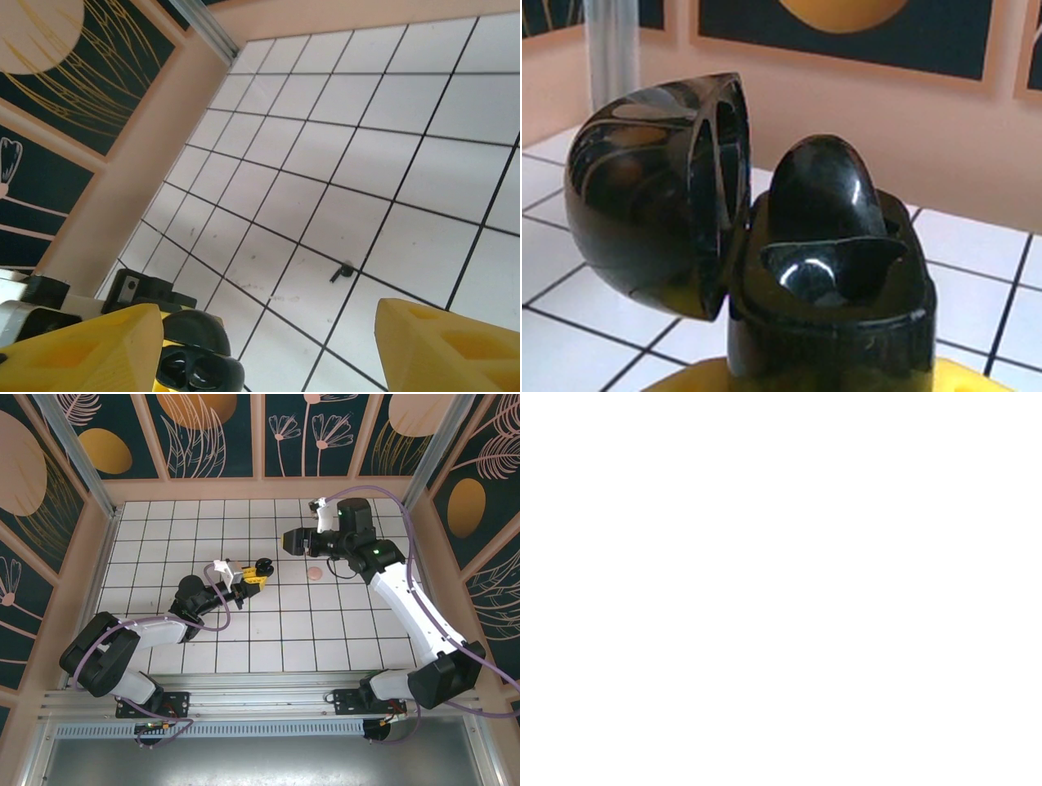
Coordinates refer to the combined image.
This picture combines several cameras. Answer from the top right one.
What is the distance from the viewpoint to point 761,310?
66 millimetres

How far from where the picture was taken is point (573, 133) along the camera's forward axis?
2.648 ft

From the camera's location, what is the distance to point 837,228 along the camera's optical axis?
3.26 inches

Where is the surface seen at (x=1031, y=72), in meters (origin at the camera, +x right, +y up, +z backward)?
(0.229, 0.113, -0.661)

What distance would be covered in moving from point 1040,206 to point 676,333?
1.268 feet

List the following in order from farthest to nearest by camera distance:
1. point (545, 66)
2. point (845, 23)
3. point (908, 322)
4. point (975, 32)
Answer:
point (545, 66) > point (845, 23) > point (975, 32) > point (908, 322)

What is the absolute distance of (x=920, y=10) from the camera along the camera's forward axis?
0.685 m

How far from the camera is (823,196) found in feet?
0.279

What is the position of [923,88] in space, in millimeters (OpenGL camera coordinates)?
(138, 105, -710)

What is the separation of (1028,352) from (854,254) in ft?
1.490

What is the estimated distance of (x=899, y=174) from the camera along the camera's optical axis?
2.465 ft

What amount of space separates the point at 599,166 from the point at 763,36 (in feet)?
2.336

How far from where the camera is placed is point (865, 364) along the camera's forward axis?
0.064m

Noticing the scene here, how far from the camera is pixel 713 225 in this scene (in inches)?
2.93

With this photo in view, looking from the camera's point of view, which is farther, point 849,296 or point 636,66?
point 636,66

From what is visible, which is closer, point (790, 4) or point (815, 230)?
point (815, 230)

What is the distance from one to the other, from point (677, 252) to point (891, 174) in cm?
69.9

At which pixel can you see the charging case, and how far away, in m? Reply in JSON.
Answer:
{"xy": [824, 378], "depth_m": 0.064}
